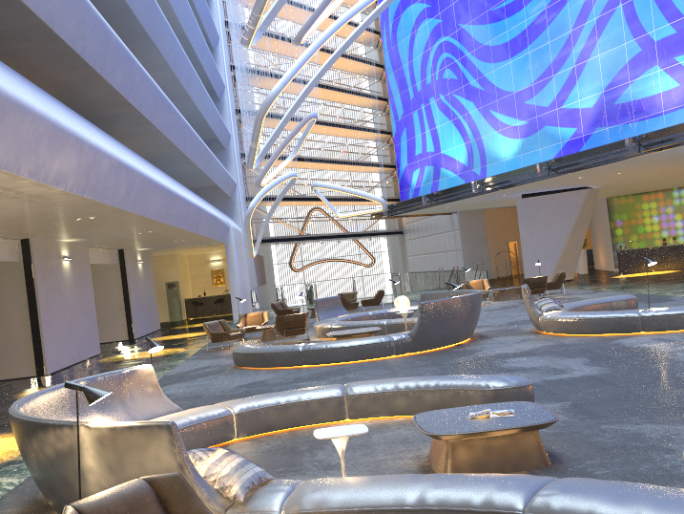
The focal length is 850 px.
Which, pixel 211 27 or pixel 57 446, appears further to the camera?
pixel 211 27

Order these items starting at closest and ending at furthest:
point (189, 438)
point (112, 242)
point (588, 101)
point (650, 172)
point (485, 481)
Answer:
point (485, 481), point (189, 438), point (112, 242), point (588, 101), point (650, 172)

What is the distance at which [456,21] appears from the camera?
39128mm

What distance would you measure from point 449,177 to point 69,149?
101ft

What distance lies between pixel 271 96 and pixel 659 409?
21813 mm

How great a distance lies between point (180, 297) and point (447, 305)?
29431mm

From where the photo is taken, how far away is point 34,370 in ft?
67.7

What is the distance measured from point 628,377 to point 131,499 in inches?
314

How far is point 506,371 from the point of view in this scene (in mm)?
12756

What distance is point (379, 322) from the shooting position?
2045 cm

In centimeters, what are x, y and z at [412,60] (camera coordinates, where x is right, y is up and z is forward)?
(360, 1005, 4381)

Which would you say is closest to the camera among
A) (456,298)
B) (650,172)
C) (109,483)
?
(109,483)

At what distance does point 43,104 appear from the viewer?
1127cm

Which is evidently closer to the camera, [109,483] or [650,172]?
[109,483]

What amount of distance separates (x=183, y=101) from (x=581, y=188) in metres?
17.7

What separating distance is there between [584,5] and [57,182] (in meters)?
23.6

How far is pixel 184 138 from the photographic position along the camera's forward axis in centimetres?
2614

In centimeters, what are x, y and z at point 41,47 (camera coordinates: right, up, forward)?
(-583, 406, 1623)

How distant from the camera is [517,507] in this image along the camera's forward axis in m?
4.87

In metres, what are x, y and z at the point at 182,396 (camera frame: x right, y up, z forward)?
(-2.64, -2.32, 13.86)

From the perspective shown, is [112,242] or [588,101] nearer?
[112,242]

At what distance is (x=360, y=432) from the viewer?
6298mm

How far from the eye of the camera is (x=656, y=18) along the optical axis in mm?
27193
